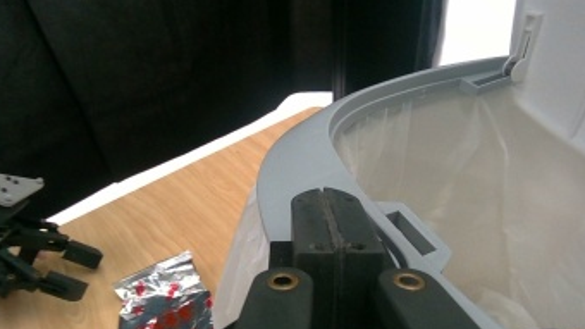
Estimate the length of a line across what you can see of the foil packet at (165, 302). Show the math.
Actual size ≈ 9.9 cm
Opposite edges: (119, 315), (209, 291)
Apparent size = sqrt((209 - 119)^2 + (315 - 291)^2) = 93 px
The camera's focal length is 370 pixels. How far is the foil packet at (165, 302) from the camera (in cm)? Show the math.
Depth = focal length * actual size / apparent size = 370 * 9.9 / 93 = 39.4 cm
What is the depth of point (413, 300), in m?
0.07
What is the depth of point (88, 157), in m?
1.23
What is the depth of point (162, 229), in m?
0.49
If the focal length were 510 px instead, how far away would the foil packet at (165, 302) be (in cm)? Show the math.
Depth = focal length * actual size / apparent size = 510 * 9.9 / 93 = 54.3 cm
